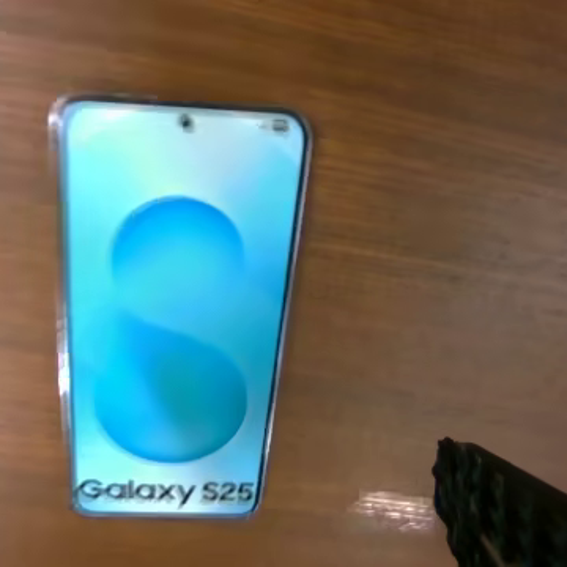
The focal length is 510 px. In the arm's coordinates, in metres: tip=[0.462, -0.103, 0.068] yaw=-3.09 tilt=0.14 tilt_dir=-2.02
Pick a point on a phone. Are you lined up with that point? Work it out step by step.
Phone: at (181, 172)
Spot straight below the gripper: (191, 314)
Gap right in the image: about -0.003 m
Gap up in the image: about 0.045 m
Image right, in the arm's axes = (cos(yaw), sin(yaw)) = (cos(-3.09), sin(-3.09)) = (-0.999, -0.052)
Image up, in the arm's axes = (-sin(yaw), cos(yaw)) = (0.052, -0.999)
Move = gap right * image right + gap up * image up = -0.003 * (-0.999, -0.052) + 0.045 * (0.052, -0.999) = (0.005, -0.045) m
Goal = tip + move = (0.462, -0.103) + (0.005, -0.045) = (0.467, -0.148) m
Distance to move = sqrt(0.005^2 + (-0.045)^2) = 0.045 m
Lined up (within 0.02 m)? 0.045 >= 0.02, so no
